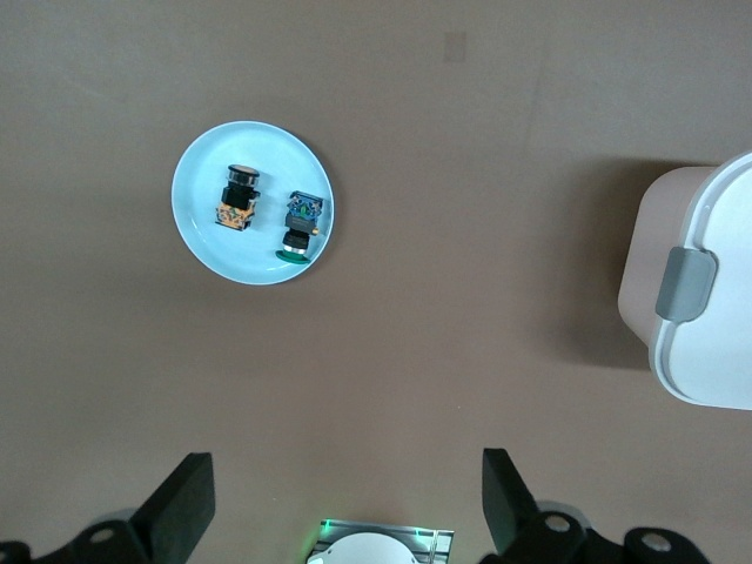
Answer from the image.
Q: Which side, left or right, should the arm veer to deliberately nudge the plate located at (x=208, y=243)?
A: left
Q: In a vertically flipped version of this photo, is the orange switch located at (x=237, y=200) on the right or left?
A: left
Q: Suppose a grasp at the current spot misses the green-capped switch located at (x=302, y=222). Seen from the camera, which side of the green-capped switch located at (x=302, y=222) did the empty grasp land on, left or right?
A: right
